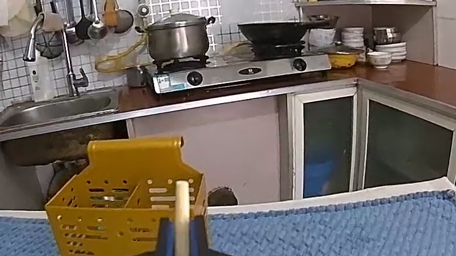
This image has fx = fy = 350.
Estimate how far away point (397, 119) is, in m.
1.094
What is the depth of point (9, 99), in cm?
164.5
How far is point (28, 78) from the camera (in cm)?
162.8
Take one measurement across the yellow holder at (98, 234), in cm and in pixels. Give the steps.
True size ≈ 16.8 cm
Opposite edges: (57, 247), (181, 149)
Size in pixels = sqrt((181 - 57)^2 + (247 - 149)^2) = 158 px
